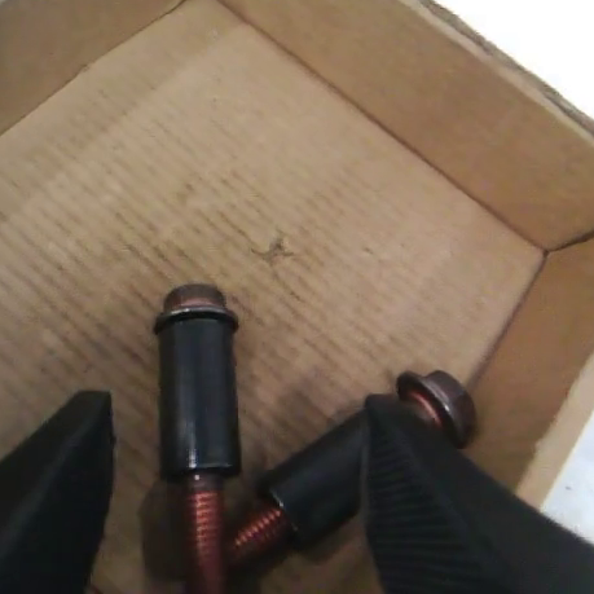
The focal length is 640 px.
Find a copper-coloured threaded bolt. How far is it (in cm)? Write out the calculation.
Position in the image: (267, 529)
Opposite edges: (226, 550), (287, 518)
Size in the image = √((287 - 226)² + (550 - 518)²) = 69 px
Real size ≈ 1.4 cm
Depth = focal length · real size / size in the image = 640 · 1.4 / 69 = 13.0 cm
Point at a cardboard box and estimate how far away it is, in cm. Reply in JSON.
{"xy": [91, 141], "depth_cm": 17.7}
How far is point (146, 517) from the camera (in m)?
0.145
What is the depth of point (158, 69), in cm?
19.0
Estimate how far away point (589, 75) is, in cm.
22.0
